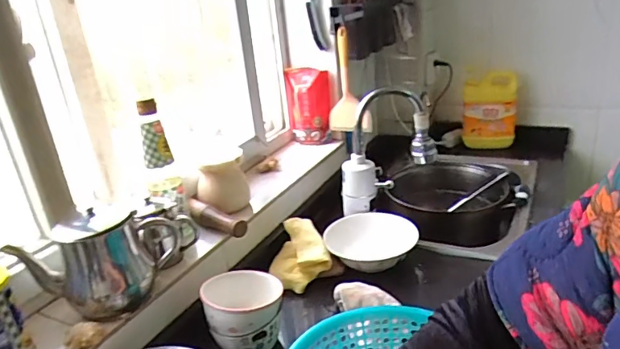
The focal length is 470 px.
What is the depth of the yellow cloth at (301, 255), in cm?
88.8
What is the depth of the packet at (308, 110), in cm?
121.3
